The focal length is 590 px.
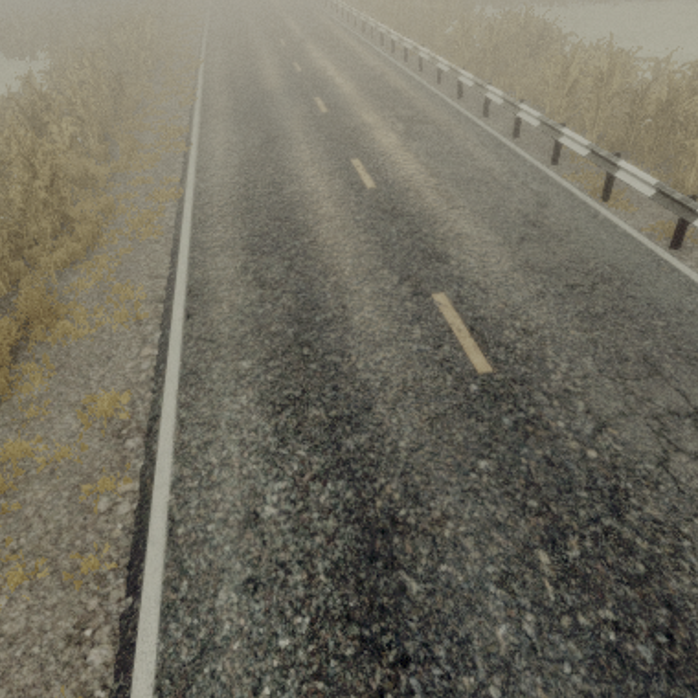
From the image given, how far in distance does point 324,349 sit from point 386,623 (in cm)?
351

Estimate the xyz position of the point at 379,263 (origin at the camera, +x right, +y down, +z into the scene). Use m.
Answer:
(0.43, -1.32, 9.04)

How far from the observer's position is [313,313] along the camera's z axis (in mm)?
7994

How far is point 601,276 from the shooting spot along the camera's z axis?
8.72m

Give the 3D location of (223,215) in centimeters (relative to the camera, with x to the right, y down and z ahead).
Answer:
(-240, -253, 1085)

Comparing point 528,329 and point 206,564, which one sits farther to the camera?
point 528,329

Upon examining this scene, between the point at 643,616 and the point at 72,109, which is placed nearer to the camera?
the point at 643,616

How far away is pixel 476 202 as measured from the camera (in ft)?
35.6

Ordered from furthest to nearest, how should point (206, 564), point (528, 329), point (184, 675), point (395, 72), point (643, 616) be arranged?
point (395, 72) > point (528, 329) > point (206, 564) > point (643, 616) > point (184, 675)

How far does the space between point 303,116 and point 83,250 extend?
823cm

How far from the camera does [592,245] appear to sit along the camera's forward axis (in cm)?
952

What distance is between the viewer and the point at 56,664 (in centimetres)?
444

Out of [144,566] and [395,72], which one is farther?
[395,72]

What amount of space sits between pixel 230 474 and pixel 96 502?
1363 mm

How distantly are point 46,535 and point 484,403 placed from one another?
461 centimetres

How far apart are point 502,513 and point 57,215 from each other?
9708 millimetres

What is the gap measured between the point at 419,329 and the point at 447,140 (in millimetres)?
7921

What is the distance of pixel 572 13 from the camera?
108 ft

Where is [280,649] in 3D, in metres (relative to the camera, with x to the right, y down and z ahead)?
(-0.53, 2.22, 4.38)

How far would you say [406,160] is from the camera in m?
12.7

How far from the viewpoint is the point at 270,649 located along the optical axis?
14.4 ft

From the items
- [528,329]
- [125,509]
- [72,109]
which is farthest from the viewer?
[72,109]

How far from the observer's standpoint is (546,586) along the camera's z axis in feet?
15.7
